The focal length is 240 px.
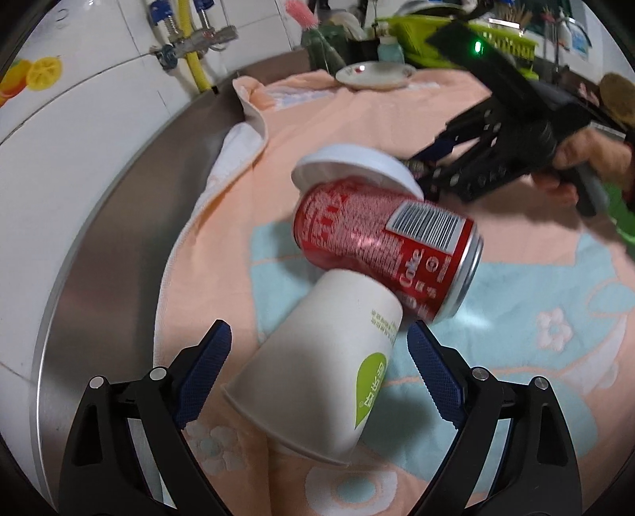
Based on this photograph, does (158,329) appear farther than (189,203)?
No

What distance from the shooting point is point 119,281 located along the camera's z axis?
0.132 metres

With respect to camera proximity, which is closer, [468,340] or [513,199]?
[468,340]

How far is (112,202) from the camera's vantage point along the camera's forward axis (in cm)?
13.2

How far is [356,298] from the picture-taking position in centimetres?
11.1

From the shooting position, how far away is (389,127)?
299mm

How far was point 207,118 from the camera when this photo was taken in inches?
11.61

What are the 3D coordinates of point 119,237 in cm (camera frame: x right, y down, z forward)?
(-14.9, -1.4, 13.7)

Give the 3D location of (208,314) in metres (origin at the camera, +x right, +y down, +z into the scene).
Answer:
(-0.082, 0.043, 0.166)

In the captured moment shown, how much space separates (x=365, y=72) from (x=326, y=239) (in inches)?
21.84

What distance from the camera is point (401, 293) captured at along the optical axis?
0.118 m

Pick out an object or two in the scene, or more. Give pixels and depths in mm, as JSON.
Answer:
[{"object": "round plastic lid", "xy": [354, 167], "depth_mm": 124}, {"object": "toppled white paper cup", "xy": [322, 376], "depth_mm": 87}, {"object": "toppled red can", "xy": [380, 246], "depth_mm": 119}]

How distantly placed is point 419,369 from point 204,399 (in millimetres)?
90

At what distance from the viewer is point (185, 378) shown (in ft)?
0.217

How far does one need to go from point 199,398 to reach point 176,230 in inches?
7.38

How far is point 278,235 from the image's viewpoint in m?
0.222

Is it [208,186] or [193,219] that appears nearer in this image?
[193,219]

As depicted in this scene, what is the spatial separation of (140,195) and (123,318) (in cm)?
10.4
